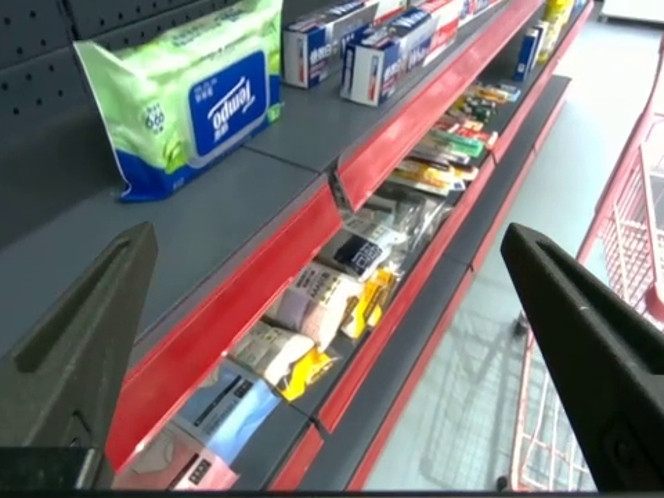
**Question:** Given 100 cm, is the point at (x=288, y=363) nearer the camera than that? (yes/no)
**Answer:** Yes

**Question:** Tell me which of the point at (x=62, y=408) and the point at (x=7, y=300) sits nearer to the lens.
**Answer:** The point at (x=62, y=408)

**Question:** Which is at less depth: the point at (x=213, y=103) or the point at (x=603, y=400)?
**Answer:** The point at (x=603, y=400)

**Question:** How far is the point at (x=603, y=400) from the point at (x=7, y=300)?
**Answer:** Roughly 32.2 cm

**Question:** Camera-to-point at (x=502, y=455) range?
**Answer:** Roughly 115.5 cm

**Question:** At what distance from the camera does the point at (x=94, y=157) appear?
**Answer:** Roughly 40.5 cm

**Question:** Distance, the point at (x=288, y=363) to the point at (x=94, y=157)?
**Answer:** Roughly 41.8 cm

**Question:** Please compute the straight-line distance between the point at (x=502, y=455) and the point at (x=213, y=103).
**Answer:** Roughly 114.3 cm

